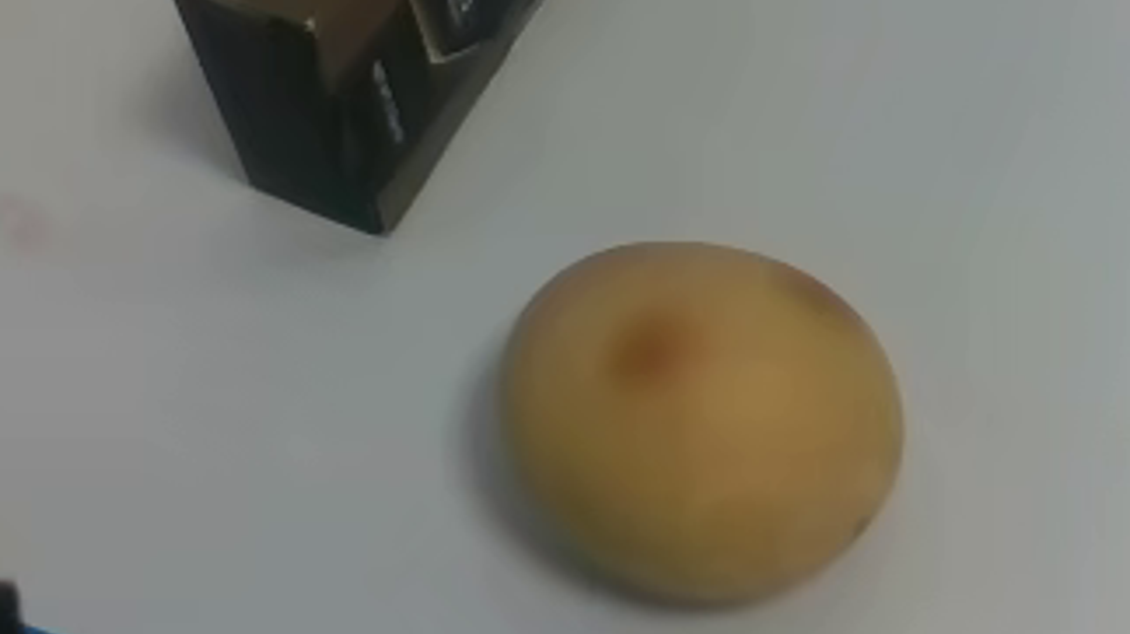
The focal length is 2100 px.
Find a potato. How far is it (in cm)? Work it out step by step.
Location: (701, 408)
Edges: (505, 425), (900, 425)
Apparent size = 900 - 505 = 395 px
Real size ≈ 7.2 cm
Depth = focal length * real size / apparent size = 2100 * 7.2 / 395 = 38.3 cm
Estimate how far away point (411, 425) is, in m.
0.421
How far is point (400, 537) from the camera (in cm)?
40.6
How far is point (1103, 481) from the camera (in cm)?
41.1
